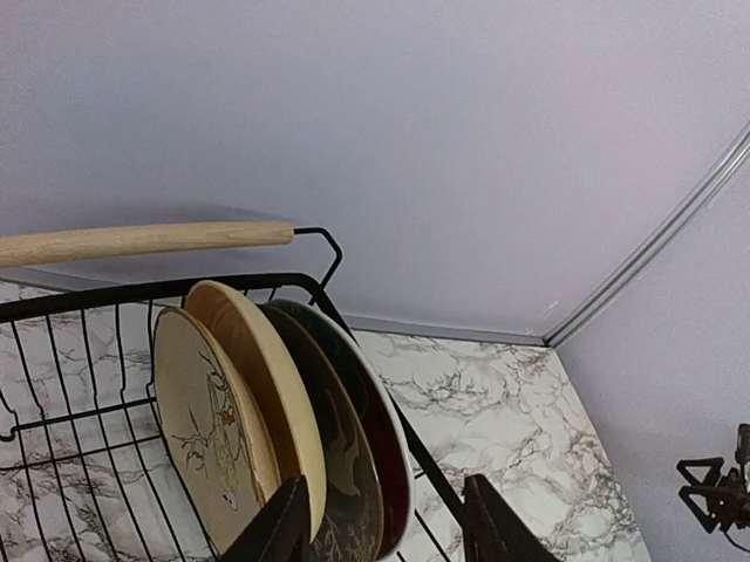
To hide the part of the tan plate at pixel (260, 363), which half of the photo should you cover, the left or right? Left
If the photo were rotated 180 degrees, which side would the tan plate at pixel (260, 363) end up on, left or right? Right
